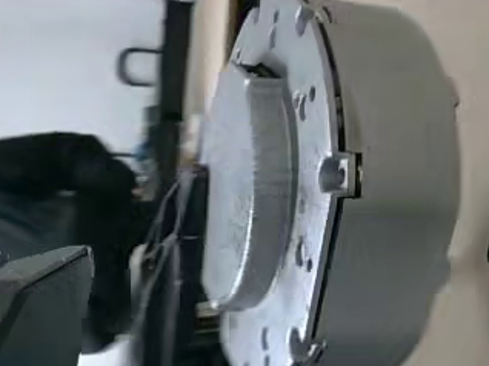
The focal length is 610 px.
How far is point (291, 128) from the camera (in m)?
0.114
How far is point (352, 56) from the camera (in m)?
0.104
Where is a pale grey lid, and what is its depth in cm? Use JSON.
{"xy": [260, 212], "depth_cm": 11.2}
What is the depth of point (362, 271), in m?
0.101
